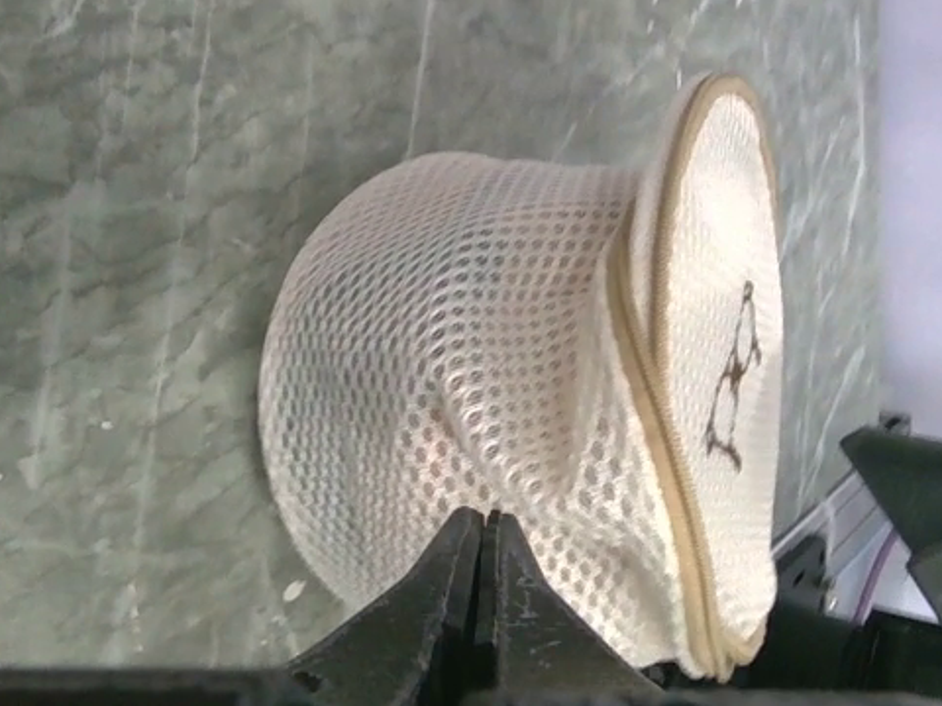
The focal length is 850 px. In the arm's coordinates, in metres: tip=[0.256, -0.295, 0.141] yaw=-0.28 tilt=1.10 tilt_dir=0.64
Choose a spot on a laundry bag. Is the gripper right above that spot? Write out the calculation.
Laundry bag: at (526, 340)
Going straight down, the gripper lands at: (145, 455)
Gap right in the picture ~ 0.038 m
Gap up in the picture ~ 0.032 m
Picture right, in the arm's axes = (cos(yaw), sin(yaw)) = (cos(-0.28), sin(-0.28)) = (0.961, -0.276)
Picture up, in the arm's axes = (-sin(yaw), cos(yaw)) = (0.276, 0.961)
Move = gap right * picture right + gap up * picture up = 0.038 * (0.961, -0.276) + 0.032 * (0.276, 0.961) = (0.045, 0.020) m
Target = tip + move = (0.256, -0.295) + (0.045, 0.020) = (0.301, -0.275) m
Distance to move = sqrt(0.045**2 + 0.020**2) = 0.049 m
Lined up (within 0.02 m)? 0.049 >= 0.02, so no
